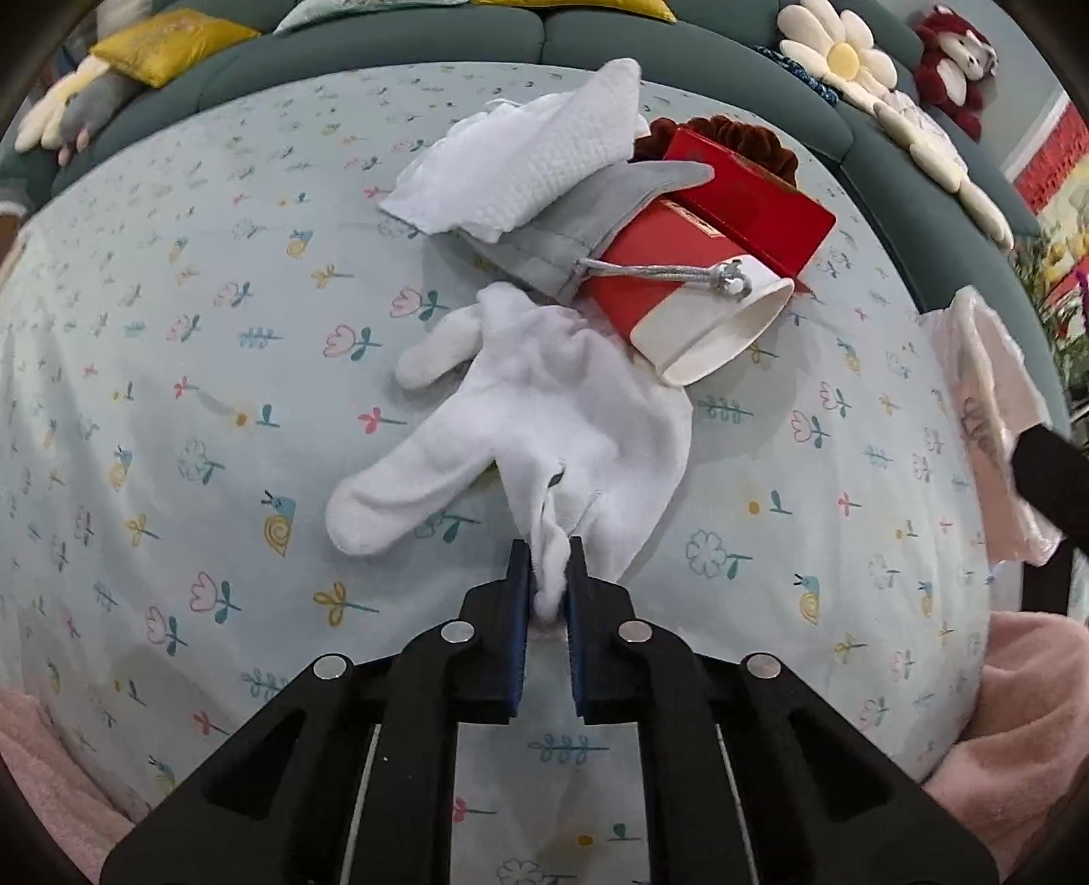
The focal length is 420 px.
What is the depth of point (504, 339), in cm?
14.0
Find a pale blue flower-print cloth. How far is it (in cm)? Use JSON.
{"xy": [209, 312], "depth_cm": 14.2}
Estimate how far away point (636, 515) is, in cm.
12.9
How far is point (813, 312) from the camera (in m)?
0.187
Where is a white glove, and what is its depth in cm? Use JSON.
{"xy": [587, 440], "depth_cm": 13.5}
